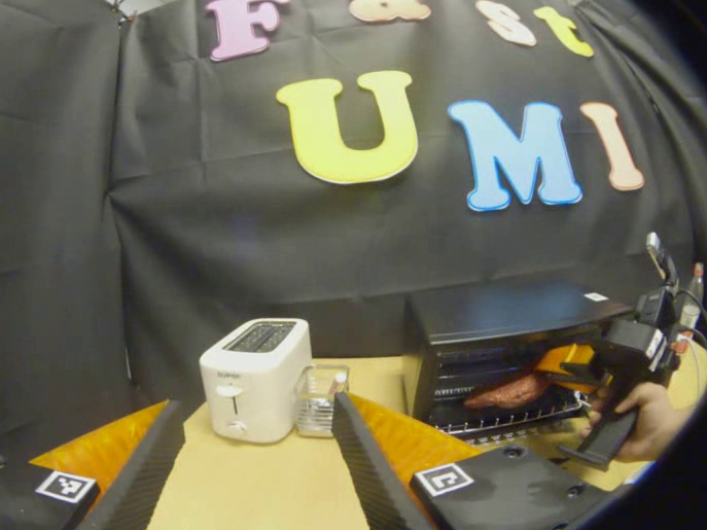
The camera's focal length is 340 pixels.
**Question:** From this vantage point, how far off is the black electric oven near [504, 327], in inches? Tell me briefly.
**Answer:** That's 16.9 inches.

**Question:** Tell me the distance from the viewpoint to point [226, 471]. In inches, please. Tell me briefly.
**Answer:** 15.2 inches, roughly.

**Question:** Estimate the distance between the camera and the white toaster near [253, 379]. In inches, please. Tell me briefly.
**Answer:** Around 17.2 inches.

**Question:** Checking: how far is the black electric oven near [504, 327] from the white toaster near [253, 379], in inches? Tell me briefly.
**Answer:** Around 14.5 inches, point to point.

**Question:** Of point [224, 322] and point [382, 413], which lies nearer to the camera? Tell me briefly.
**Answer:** Point [382, 413] is closer.

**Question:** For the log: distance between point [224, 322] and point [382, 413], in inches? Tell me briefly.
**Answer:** The distance is about 31.3 inches.

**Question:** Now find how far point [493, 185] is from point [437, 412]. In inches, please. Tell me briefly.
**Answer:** approx 24.0 inches

